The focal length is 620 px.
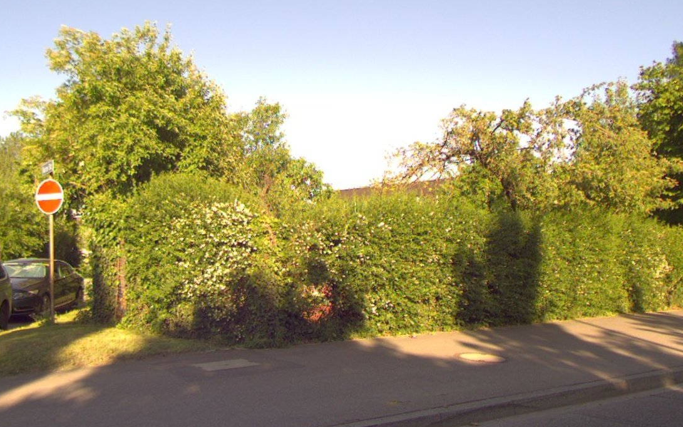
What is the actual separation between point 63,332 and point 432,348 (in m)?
5.26

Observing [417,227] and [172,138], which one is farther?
[172,138]

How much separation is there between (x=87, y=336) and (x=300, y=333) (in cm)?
318

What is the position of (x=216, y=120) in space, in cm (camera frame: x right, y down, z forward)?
(-269, -193, 1311)

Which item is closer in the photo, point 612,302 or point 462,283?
point 462,283

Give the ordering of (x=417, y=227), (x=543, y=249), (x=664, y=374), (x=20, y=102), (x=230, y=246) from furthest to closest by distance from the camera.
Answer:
(x=20, y=102)
(x=543, y=249)
(x=417, y=227)
(x=230, y=246)
(x=664, y=374)

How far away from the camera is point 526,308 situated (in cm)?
1241

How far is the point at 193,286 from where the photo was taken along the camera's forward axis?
30.2ft

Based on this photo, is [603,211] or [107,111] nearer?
[107,111]

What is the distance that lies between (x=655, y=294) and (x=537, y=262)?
486 centimetres

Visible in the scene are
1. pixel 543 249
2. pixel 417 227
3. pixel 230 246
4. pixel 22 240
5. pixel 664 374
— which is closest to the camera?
pixel 664 374

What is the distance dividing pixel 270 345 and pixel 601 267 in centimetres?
846

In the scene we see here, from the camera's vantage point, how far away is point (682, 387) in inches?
292

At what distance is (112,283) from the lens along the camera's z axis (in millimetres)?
10618

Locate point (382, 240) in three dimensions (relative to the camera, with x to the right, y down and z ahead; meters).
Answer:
(0.63, 0.43, 10.20)

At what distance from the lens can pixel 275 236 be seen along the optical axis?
30.6 ft

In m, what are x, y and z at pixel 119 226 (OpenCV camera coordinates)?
(-3.54, 0.19, 9.44)

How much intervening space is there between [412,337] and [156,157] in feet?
21.5

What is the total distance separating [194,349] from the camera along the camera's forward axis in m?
8.39

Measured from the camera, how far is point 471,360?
7.75 m

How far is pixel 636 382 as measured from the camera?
300 inches

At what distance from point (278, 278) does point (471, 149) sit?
206 inches

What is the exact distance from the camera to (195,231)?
9143 mm
